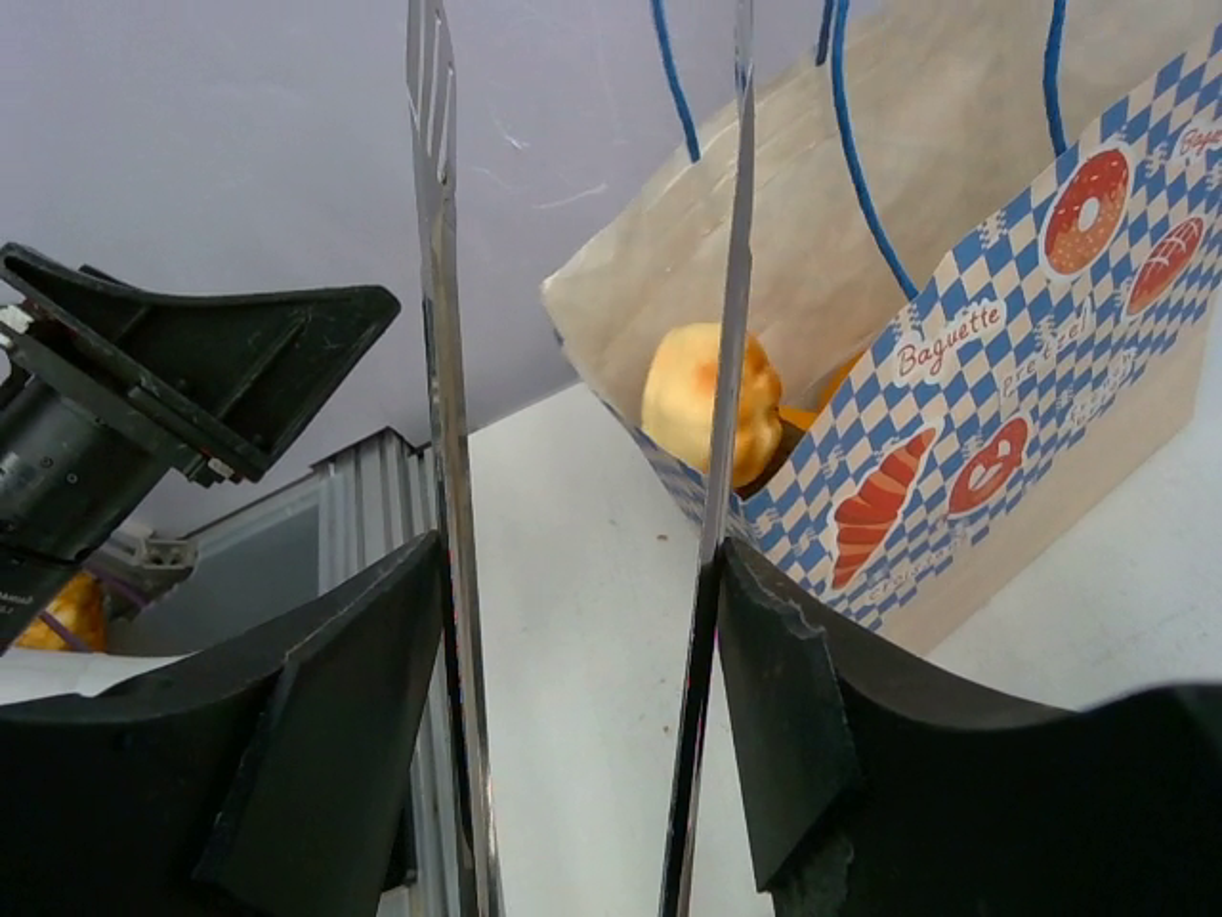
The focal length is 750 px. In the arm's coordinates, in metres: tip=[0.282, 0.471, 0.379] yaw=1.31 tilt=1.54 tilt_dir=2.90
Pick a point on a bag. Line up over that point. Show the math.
Bag: pixel (1024, 377)
Going straight down, the gripper lands at: (830, 858)
Error right in the image ≈ 0.128 m
Error up in the image ≈ 0.136 m
Image right, in the arm's axes = (cos(yaw), sin(yaw)) = (cos(1.31), sin(1.31)) = (0.258, 0.966)
Image up, in the arm's axes = (-sin(yaw), cos(yaw)) = (-0.966, 0.258)
Move = error right × image right + error up × image up = 0.128 × (0.258, 0.966) + 0.136 × (-0.966, 0.258) = (-0.098, 0.159) m
Goal = tip + move = (0.282, 0.471) + (-0.098, 0.159) = (0.184, 0.630) m
Length of the move = √((-0.098)² + 0.159²) = 0.187 m
Lined up before the move (within 0.02 m)? 0.187 ≥ 0.02, so no
